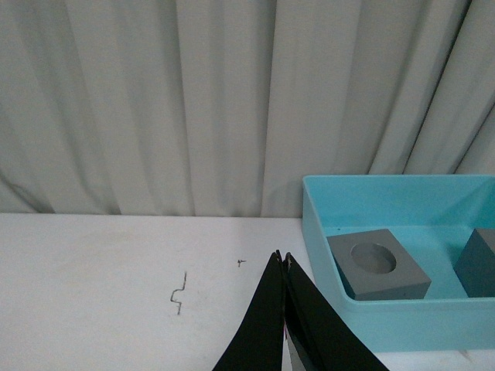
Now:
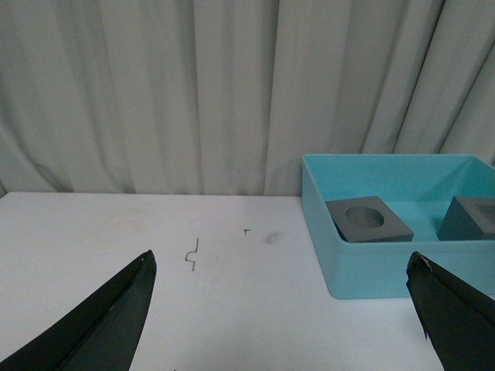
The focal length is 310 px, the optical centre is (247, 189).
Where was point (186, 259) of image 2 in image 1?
[172, 299]
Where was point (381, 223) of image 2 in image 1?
[393, 266]
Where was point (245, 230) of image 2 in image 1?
[239, 262]
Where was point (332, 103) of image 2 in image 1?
[337, 120]
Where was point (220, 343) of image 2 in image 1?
out of view
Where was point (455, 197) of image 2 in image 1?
[476, 229]
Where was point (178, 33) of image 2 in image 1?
[159, 42]
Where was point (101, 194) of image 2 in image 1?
[83, 215]
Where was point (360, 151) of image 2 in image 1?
[369, 170]
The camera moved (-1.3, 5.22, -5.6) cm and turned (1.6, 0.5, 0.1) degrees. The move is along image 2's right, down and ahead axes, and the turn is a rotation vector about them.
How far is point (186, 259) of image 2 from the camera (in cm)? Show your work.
In image 1: (172, 299)
Lens distortion: small
With the camera's turn undone = (172, 299) rotated by (-1.6, -0.5, -0.1) degrees = (169, 309)
Parallax in y = 309 - 259 = 50 px
Pixels from centre = 309 - 189 = 120 px
Depth = (focal length × move down - pixels from centre × move ahead) / parallax = (310 × 5.22 - 120 × (-5.6)) / 50 = (1618.2 - (-672)) / 50 = 2290.2 / 50 = 45.8 cm
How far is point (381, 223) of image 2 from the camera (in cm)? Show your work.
In image 1: (393, 266)
Lens distortion: small
With the camera's turn undone = (393, 266) rotated by (-1.6, -0.5, -0.1) degrees = (391, 275)
Parallax in y = 275 - 223 = 52 px
Pixels from centre = 275 - 189 = 86 px
Depth = (focal length × move down - pixels from centre × move ahead) / parallax = (310 × 5.22 - 86 × (-5.6)) / 52 = (1618.2 - (-481.6)) / 52 = 2099.8 / 52 = 40.4 cm
